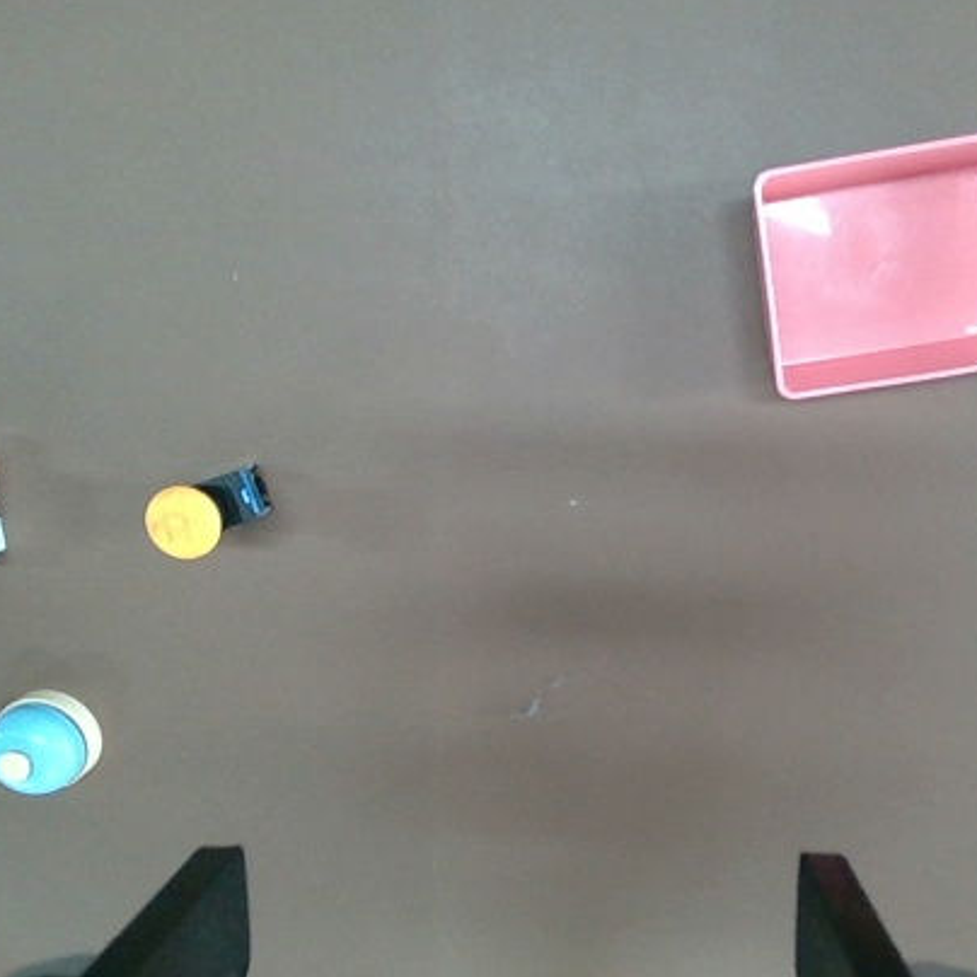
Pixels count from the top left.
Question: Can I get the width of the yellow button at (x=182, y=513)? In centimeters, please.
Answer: 4.0 centimeters

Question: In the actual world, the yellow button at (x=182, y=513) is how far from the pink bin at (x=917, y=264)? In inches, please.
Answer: 16.3 inches

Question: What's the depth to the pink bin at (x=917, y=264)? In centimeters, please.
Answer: 51.0 centimeters

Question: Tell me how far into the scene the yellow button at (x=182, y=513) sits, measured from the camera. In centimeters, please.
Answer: 48.2 centimeters

